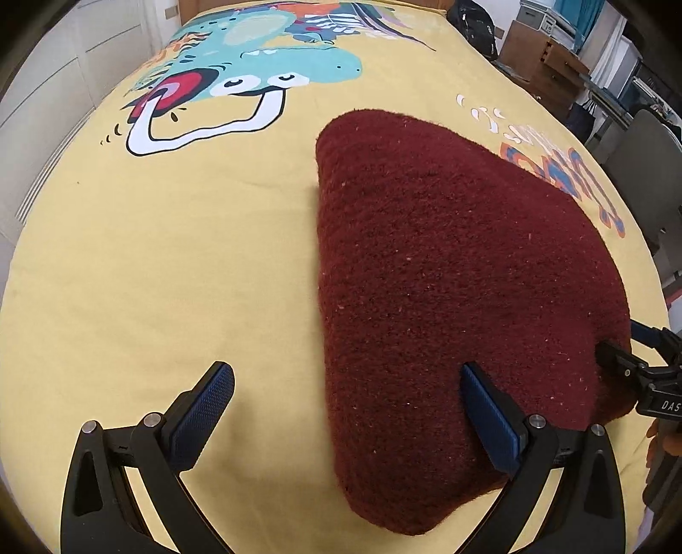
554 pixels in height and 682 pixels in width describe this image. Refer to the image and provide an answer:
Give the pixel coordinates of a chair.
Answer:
(644, 145)

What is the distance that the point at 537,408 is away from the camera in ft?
0.30

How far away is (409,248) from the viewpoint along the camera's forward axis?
0.378 feet

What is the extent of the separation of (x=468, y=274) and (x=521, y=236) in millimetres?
44

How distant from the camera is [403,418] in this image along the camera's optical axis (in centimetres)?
9.4

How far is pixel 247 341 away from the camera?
6.22 inches

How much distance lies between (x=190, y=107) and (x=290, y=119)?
17.9 cm

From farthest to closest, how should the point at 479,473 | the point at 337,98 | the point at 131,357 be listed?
the point at 337,98
the point at 131,357
the point at 479,473

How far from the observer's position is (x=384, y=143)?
12.9 cm

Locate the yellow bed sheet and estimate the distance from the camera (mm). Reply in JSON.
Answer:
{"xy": [171, 277], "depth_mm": 170}

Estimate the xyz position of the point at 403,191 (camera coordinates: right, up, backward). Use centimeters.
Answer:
(2.9, 4.7, -12.1)

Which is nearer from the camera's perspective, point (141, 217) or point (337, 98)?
point (141, 217)

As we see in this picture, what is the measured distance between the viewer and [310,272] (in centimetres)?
18.0

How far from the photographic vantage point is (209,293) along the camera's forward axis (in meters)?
0.17

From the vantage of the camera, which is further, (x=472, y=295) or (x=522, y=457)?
(x=472, y=295)

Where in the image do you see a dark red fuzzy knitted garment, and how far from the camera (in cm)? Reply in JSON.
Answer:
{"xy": [448, 298], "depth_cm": 10.9}

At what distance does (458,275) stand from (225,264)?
0.502ft

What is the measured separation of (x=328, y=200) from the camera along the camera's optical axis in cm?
13.9

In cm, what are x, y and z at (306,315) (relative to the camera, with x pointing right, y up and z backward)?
(-2.3, -1.8, -16.8)

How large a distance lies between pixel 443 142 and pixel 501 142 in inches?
10.31
